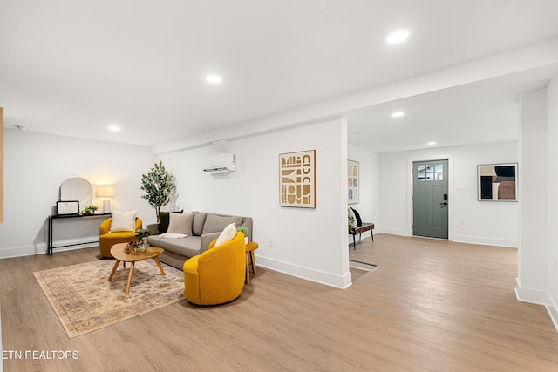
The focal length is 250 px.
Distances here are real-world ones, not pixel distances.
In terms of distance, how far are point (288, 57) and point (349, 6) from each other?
72cm

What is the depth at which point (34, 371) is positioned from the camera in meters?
1.80

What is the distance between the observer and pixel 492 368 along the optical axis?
1.82m

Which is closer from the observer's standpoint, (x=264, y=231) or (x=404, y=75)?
(x=404, y=75)

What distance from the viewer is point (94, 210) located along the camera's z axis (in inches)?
214

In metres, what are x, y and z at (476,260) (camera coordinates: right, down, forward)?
(3.56, 1.35, 4.57)

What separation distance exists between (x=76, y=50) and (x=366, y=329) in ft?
11.5

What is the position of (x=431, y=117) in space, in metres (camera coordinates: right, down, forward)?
(2.36, -1.07, 3.93)

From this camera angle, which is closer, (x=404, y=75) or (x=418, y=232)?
(x=404, y=75)

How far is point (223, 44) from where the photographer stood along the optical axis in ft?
6.66

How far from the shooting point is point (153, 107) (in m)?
3.60

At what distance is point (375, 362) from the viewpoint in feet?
6.19

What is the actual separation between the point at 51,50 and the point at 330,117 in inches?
112

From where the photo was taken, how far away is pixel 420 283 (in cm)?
348

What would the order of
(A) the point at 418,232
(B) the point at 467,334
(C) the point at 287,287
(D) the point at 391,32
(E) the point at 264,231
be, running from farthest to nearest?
(A) the point at 418,232, (E) the point at 264,231, (C) the point at 287,287, (B) the point at 467,334, (D) the point at 391,32

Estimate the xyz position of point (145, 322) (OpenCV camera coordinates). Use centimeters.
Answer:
(-130, 133, 246)

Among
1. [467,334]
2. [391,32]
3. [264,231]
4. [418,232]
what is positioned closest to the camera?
[391,32]

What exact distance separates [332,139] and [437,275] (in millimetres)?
2601

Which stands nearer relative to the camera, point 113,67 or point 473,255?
point 113,67

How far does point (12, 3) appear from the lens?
1572 mm

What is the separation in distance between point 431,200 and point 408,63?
5.43 m

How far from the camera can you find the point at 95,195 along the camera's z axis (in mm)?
5660

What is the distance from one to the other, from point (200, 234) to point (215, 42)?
146 inches
